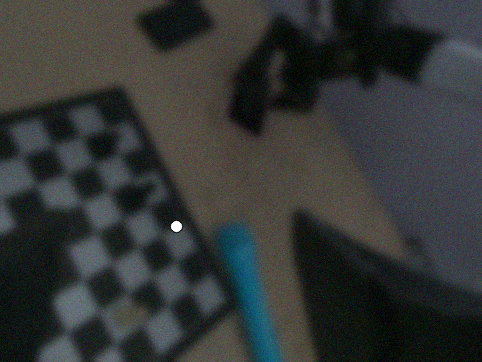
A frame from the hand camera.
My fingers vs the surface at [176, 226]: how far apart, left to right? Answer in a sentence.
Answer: To be in line with the surface at [176, 226], the fingertips should slide 2.0 centimetres left.
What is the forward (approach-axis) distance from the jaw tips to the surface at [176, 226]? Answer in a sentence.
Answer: For the fingertips to be even with the surface at [176, 226], the arm must advance 18.0 centimetres.
